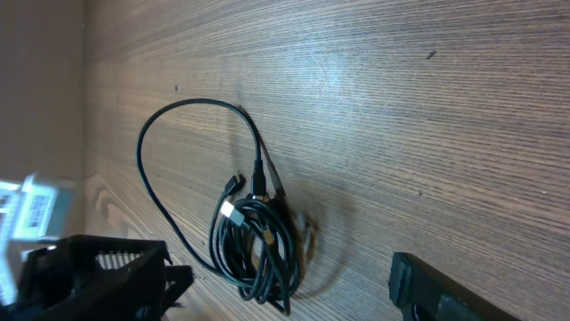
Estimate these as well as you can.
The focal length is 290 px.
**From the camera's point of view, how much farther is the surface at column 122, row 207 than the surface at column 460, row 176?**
~0.429 m.

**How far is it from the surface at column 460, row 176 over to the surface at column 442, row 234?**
~0.041 m.

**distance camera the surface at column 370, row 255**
~0.234 m.

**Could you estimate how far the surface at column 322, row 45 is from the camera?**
~0.255 m.

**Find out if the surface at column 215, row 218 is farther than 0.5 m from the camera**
No.

